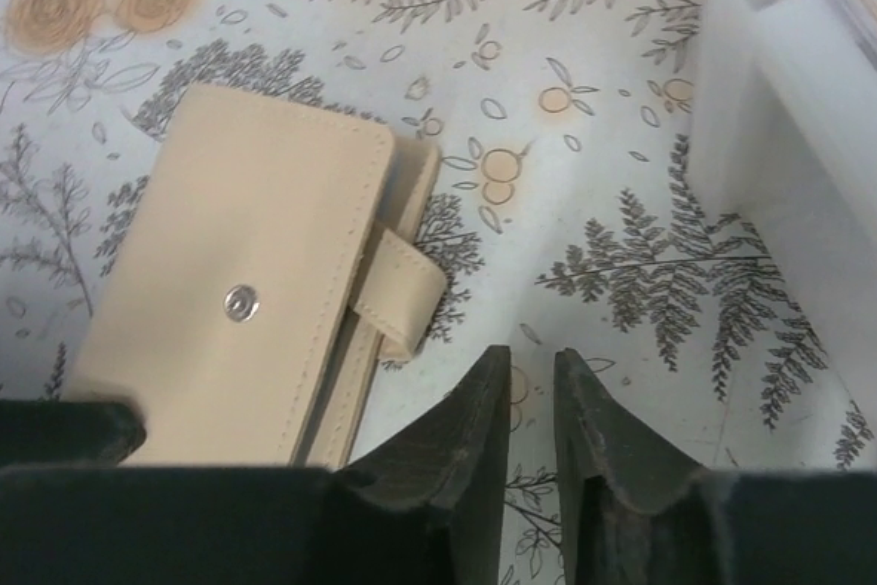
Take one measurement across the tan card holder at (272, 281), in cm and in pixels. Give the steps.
Actual size ~ 8.2 cm
Edge pixels: (124, 242), (408, 356)
Size in pixels = sqrt((408 - 124)**2 + (356 - 242)**2) = 306 px
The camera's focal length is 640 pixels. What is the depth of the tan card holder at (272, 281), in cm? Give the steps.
Distance = focal length * actual size / size in pixels = 640 * 8.2 / 306 = 17.2 cm
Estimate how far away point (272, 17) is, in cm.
20.4
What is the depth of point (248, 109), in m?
0.170
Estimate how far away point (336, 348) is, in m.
0.167
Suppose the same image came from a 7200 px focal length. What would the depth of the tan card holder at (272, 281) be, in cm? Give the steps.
Distance = focal length * actual size / size in pixels = 7200 * 8.2 / 306 = 192.9 cm
